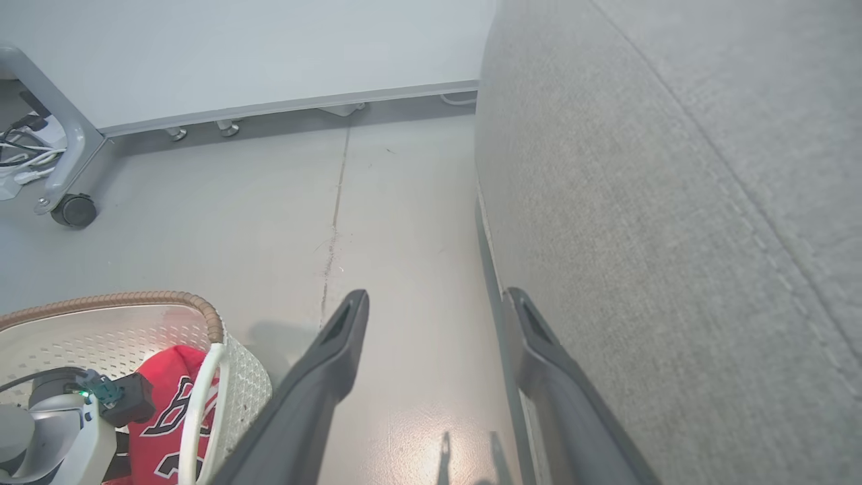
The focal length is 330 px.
<question>What's the minimum gripper opening that fits around the caster?</question>
<answer>6.0 centimetres.</answer>
<question>Which object, the basket or the seat, has more distance to the camera?</question>
<answer>The basket.</answer>
<question>What's the depth of the caster in this frame?</question>
<answer>53.9 centimetres.</answer>
